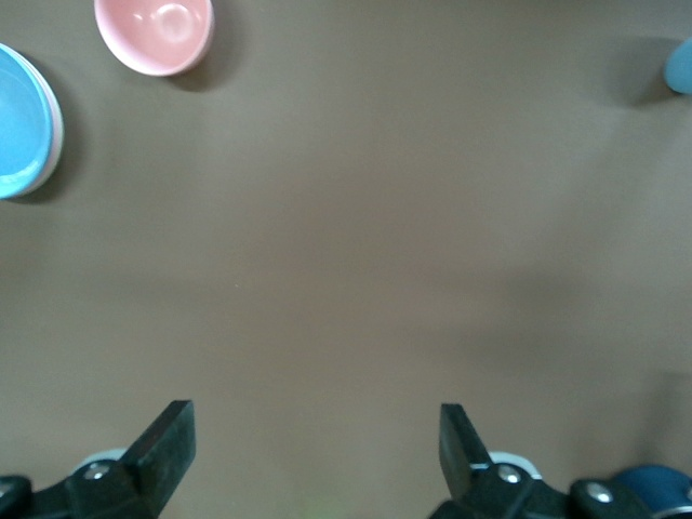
point x=63, y=230 distance from viewpoint (cm):
59.6
the blue plate at x=20, y=121 distance from viewpoint (cm):
54.4
lens-to-point x=137, y=244 distance (cm):
59.3
